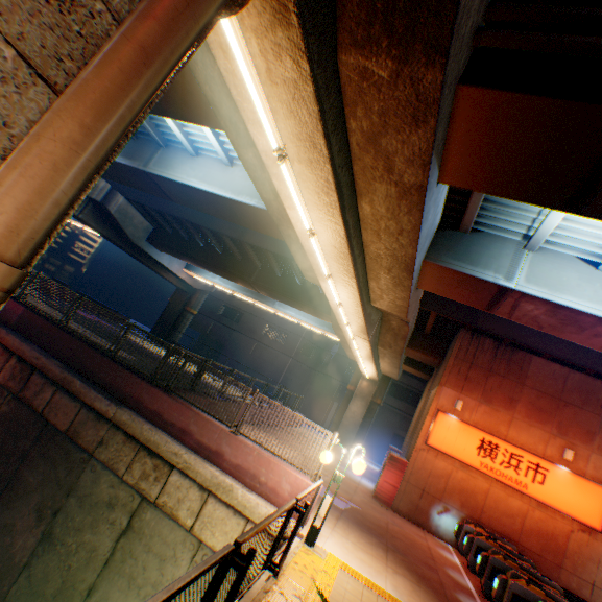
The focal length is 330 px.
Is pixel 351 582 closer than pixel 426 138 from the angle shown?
No

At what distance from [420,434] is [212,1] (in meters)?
16.4

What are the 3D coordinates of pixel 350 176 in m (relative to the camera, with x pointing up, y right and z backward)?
(2.36, 0.95, -6.34)

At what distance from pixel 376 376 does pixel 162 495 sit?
2006 cm

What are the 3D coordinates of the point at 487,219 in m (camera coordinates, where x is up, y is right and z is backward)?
(2.28, 5.27, -9.22)

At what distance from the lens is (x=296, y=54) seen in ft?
13.0

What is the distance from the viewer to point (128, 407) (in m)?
9.96

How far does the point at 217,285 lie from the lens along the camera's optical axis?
3223cm

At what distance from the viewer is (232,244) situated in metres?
23.4

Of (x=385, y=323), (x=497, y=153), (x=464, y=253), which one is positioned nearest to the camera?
(x=497, y=153)

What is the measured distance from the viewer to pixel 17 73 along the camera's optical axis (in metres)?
1.23

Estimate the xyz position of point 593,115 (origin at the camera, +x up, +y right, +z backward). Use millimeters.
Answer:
(2448, 3863, -4291)

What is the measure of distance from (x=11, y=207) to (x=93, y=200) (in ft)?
92.2

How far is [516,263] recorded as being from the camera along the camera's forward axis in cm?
899

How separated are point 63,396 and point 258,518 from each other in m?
7.10

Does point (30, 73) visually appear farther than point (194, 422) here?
No

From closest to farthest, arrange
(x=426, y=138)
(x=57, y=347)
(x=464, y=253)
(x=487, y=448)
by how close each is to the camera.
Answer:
1. (x=426, y=138)
2. (x=464, y=253)
3. (x=57, y=347)
4. (x=487, y=448)

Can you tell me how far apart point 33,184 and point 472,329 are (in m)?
18.9

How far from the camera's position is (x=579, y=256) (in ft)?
28.3

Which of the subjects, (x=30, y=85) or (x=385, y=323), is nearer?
(x=30, y=85)

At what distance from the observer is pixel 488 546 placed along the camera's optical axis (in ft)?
36.0

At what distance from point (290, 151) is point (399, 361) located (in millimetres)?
16903

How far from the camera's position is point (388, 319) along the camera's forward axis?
1646 centimetres
